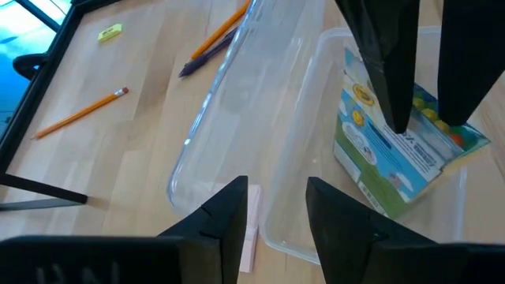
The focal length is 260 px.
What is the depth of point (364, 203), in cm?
21.2
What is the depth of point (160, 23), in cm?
44.2
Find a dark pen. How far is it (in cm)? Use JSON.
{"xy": [193, 65], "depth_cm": 35.1}
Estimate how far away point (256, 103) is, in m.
0.294
